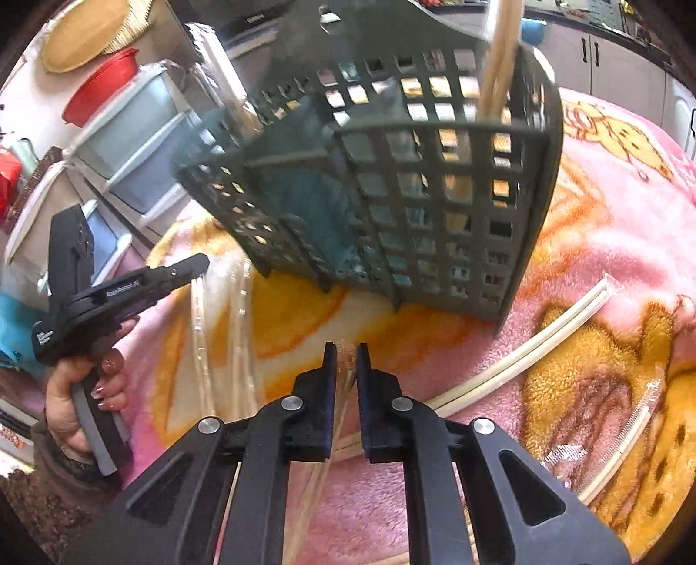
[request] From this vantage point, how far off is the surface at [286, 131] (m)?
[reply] The camera is 0.112 metres from the surface at [286, 131].
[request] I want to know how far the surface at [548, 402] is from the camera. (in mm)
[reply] Depth: 91 millimetres.
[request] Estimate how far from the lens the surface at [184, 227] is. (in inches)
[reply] About 12.2 inches.
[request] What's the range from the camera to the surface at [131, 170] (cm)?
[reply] Somewhere near 46.9 centimetres.
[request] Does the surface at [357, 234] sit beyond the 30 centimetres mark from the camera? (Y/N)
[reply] N.
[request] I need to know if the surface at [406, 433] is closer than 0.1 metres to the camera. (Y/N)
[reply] Y.
